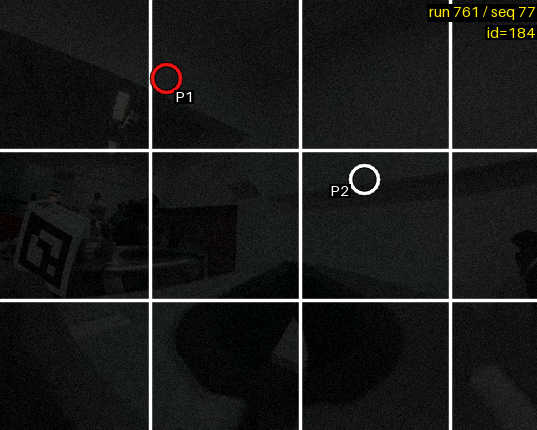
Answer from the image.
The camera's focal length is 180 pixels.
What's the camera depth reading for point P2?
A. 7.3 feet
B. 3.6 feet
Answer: B.
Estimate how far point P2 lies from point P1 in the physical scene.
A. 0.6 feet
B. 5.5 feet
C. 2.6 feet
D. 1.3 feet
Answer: B.
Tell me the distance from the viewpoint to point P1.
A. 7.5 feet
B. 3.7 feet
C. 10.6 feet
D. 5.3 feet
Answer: B.
